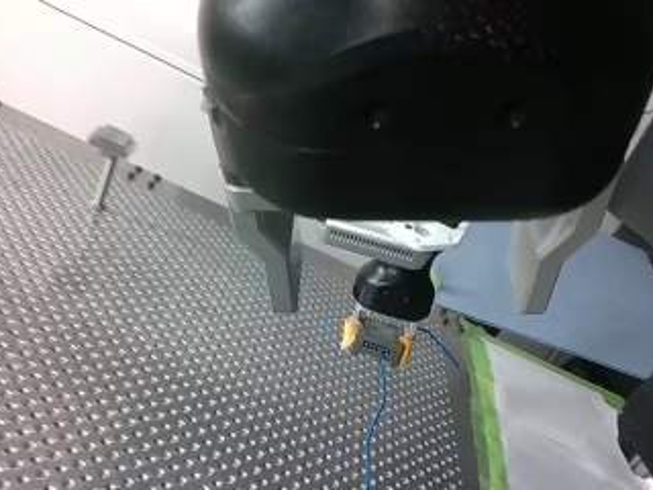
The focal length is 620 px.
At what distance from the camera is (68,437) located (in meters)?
0.522

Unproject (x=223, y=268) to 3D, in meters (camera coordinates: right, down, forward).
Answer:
(-0.137, 0.031, 0.834)

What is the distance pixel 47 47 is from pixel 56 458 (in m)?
1.049

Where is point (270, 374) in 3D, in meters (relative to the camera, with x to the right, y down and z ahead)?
(-0.063, 0.146, 0.697)

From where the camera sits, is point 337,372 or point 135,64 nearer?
point 337,372

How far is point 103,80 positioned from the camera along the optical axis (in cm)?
134.2

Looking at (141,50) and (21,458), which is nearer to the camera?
(21,458)

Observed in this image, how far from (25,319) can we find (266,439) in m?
0.256

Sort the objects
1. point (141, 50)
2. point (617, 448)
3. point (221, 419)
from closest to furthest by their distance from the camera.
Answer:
point (221, 419), point (617, 448), point (141, 50)

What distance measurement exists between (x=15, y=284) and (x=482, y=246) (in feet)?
2.879

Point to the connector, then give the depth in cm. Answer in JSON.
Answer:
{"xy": [378, 337], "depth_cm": 56.5}

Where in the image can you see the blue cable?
(374,423)

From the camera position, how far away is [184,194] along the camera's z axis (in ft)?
3.119

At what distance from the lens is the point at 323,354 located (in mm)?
773

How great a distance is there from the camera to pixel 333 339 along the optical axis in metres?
0.808

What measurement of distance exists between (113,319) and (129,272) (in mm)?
89

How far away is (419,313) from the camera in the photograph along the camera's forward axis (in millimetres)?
547

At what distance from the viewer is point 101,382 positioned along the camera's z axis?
22.96 inches

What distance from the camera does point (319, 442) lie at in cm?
64.2
